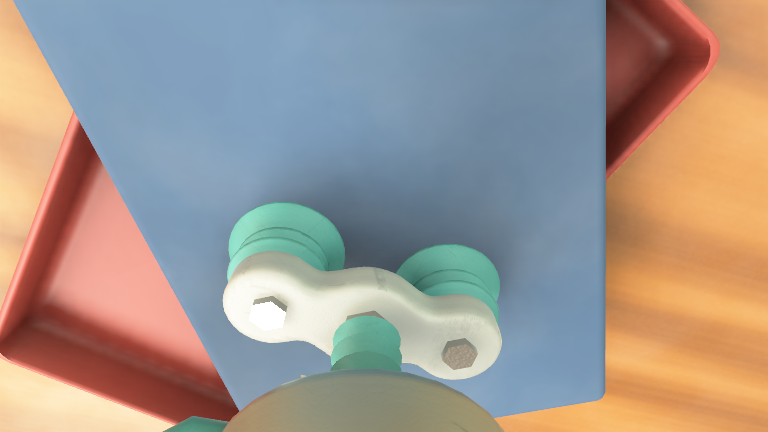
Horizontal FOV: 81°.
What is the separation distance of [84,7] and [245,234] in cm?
6.3

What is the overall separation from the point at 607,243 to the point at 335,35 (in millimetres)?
131

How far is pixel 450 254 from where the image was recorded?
12.7cm

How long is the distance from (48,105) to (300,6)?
101mm

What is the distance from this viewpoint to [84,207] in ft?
0.52

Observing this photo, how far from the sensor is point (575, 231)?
5.01 inches

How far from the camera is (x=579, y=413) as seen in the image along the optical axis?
21.7 cm

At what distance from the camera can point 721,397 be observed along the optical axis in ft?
0.70

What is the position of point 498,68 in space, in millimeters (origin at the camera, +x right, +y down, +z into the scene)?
(27, -35, 106)

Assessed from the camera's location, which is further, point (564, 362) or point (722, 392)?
point (722, 392)

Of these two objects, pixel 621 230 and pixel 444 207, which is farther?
pixel 621 230

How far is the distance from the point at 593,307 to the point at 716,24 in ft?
0.31

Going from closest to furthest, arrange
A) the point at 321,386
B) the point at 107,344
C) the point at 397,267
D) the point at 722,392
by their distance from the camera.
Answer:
the point at 321,386 → the point at 397,267 → the point at 107,344 → the point at 722,392

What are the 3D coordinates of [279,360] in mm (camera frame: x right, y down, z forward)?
(-34, 47, 148)

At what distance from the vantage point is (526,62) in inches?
4.16

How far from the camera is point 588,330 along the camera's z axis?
0.473 ft

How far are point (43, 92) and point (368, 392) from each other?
14.7cm

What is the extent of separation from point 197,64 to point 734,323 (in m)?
0.23

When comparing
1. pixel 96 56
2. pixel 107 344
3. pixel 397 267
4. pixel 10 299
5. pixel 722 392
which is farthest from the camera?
pixel 722 392

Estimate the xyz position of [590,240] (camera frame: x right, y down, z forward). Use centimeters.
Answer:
(5.9, 0.7, 12.9)

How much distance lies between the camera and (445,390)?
0.217 ft

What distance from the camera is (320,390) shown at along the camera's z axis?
6.3 cm

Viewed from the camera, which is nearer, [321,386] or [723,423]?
[321,386]
